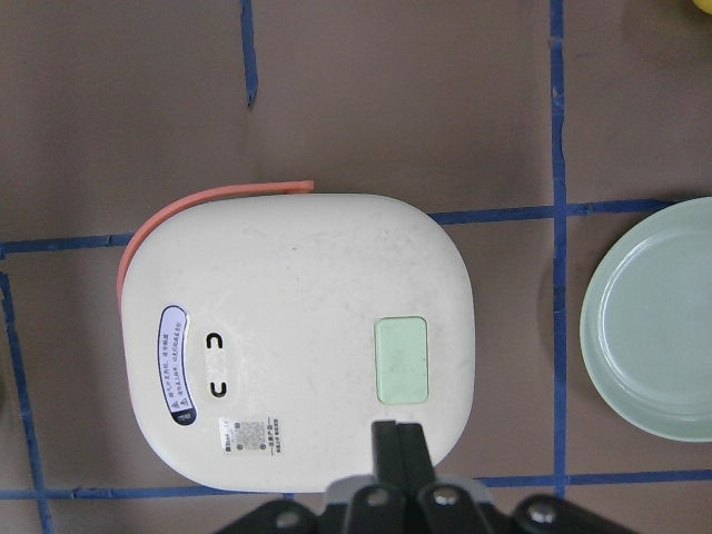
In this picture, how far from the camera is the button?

Approximately 0.251 metres.

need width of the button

Approximately 0.025 metres.

